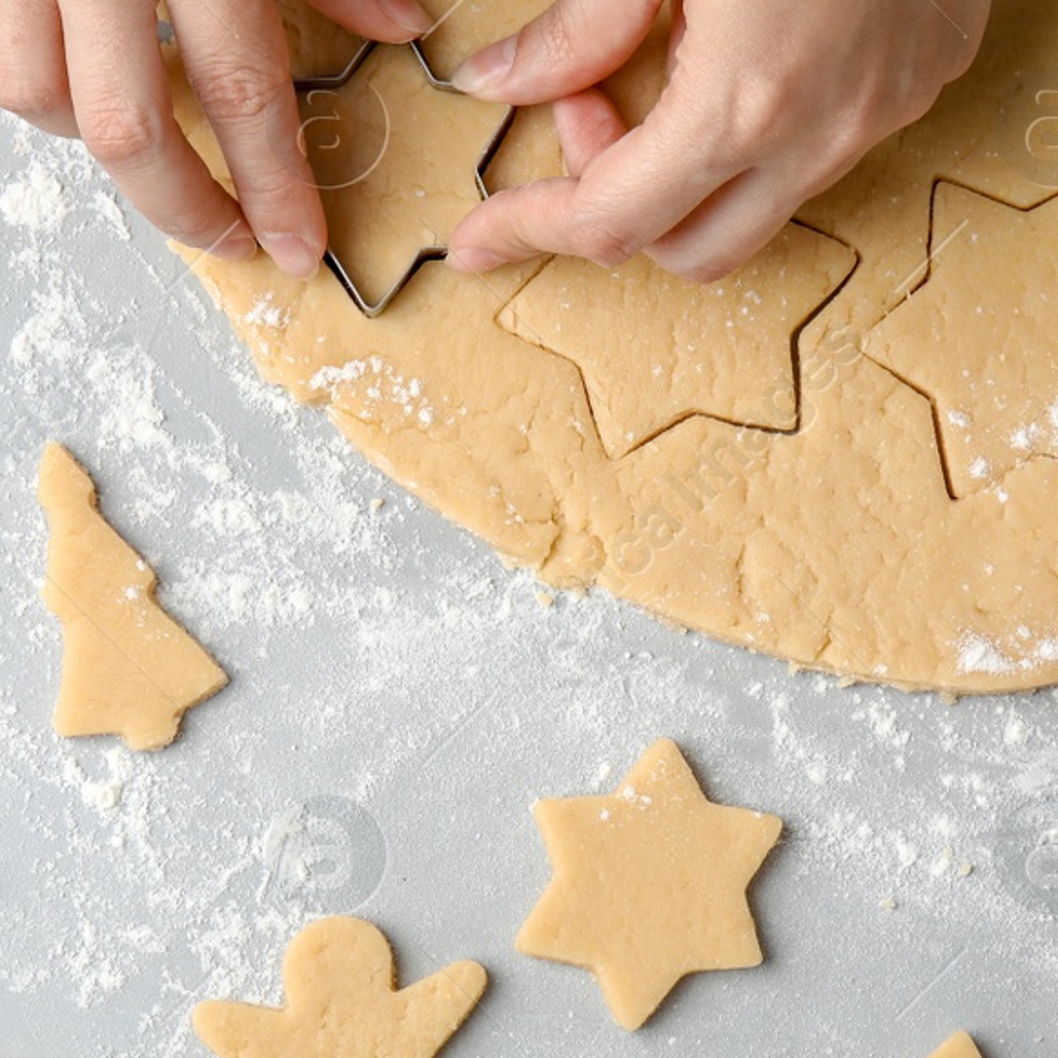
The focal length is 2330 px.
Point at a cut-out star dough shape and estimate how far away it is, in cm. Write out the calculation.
Location: (685, 335)
Edge pixels: (503, 328), (853, 270)
Apparent span = √((853 - 503)² + (328 - 270)²) = 355 px
True span ≈ 7.1 cm
Distance = focal length × true span / apparent span = 2330 × 7.1 / 355 = 46.6 cm
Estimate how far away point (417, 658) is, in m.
0.482
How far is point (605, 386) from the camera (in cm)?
46.7
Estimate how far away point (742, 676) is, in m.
0.478
